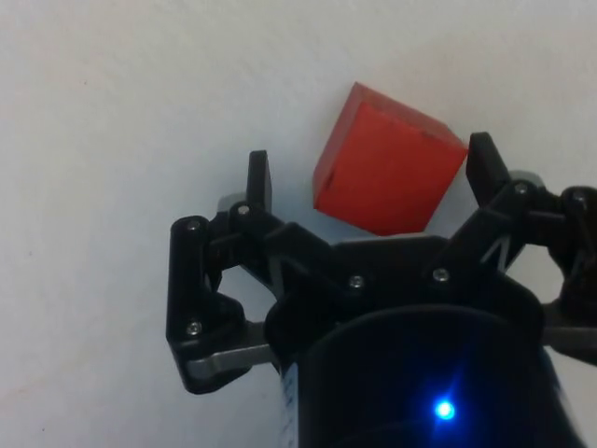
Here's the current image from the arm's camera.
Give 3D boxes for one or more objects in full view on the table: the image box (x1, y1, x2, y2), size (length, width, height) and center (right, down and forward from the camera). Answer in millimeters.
red cube: [313, 83, 467, 235], [50, 48, 60], [36, -30, 255] mm

